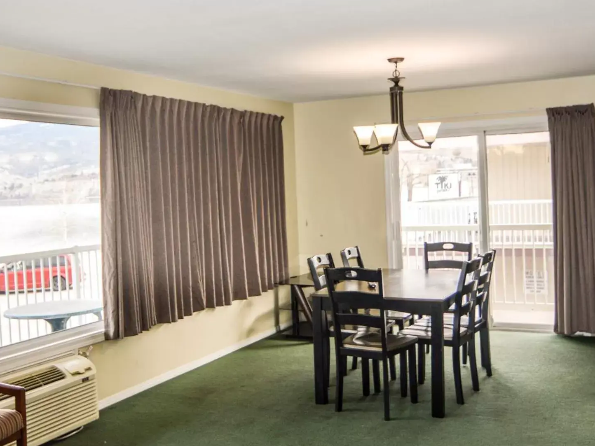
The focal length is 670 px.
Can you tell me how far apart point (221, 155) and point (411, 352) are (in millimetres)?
2395

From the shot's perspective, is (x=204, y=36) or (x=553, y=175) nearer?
(x=204, y=36)

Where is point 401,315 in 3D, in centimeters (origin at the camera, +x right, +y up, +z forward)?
(75, -66, 487)

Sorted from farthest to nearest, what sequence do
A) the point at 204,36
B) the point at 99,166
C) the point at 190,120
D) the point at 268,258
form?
the point at 268,258
the point at 190,120
the point at 99,166
the point at 204,36

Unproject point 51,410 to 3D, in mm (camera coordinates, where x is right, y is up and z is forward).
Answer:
(-1422, -1083, 3805)

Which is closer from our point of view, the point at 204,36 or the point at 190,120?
the point at 204,36

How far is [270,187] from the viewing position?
647cm

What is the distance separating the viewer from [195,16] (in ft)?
11.0

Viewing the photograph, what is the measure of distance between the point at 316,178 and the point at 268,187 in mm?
798

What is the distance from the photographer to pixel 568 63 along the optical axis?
5.33 m

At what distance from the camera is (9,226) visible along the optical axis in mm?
4852

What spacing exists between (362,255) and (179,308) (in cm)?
241

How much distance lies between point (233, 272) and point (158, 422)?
1.94m

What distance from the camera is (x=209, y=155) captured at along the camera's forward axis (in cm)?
562

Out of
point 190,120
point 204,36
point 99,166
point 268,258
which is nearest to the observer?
point 204,36

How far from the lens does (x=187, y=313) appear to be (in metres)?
5.25

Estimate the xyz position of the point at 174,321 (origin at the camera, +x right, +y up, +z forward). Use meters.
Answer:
(-0.95, -0.76, 5.09)

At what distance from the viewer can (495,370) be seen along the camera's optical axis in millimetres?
5175

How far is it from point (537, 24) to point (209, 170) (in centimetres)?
280

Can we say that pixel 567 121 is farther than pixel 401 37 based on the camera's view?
Yes

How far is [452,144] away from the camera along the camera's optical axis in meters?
6.64

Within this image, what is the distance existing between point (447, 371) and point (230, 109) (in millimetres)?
2833

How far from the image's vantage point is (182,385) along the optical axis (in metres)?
4.99
